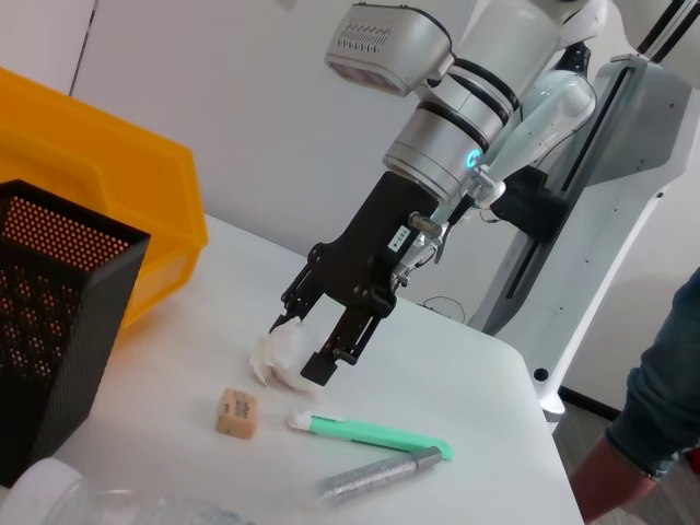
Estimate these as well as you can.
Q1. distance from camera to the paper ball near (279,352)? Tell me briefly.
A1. Around 45.9 cm.

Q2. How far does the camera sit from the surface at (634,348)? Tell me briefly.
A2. Around 288.7 cm.

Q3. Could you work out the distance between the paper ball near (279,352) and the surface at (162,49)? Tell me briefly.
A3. 46.6 cm or so.

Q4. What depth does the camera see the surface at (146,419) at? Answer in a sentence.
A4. Its depth is about 38.3 cm.

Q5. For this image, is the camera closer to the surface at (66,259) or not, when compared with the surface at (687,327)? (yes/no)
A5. Yes.

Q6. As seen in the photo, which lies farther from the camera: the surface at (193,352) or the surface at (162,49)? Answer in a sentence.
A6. The surface at (162,49) lies farther out.

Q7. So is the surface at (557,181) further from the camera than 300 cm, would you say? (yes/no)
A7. No.

